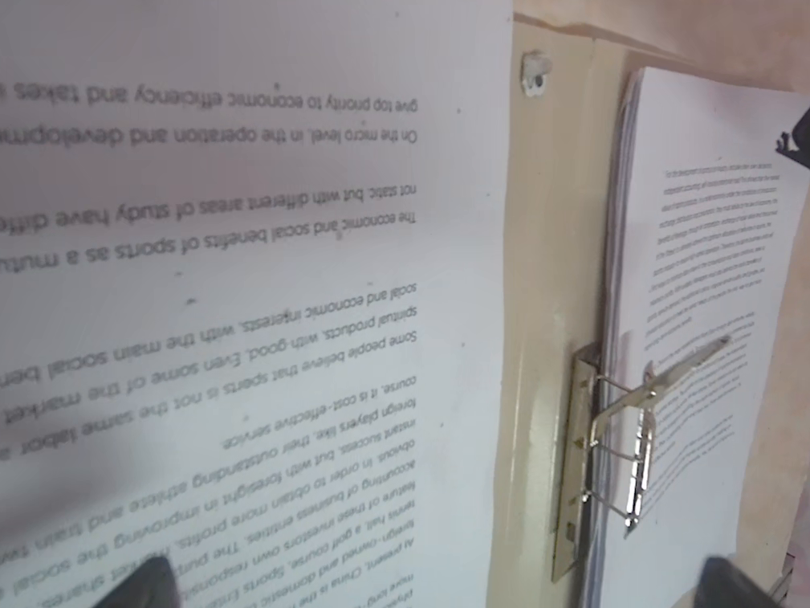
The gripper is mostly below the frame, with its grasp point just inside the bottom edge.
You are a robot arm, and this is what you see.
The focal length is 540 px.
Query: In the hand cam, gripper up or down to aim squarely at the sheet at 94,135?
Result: up
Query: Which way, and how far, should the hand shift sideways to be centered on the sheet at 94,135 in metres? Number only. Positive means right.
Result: -0.057
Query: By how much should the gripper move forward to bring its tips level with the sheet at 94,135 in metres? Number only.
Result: 0.033
